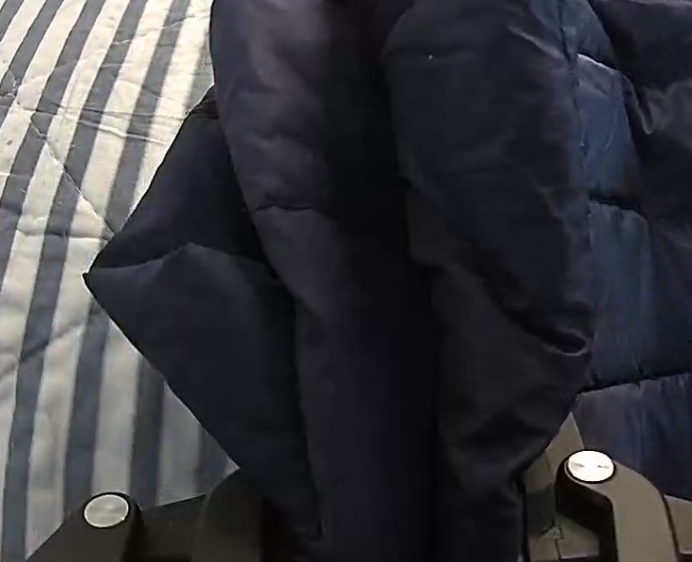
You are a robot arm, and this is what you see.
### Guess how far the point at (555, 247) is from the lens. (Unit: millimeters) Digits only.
74

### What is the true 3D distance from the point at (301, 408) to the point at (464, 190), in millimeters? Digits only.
38

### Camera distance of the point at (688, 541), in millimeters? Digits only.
63

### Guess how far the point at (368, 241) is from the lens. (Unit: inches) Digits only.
3.4

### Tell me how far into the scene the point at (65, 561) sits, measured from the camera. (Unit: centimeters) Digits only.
6.5

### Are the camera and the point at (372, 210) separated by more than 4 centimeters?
Yes.

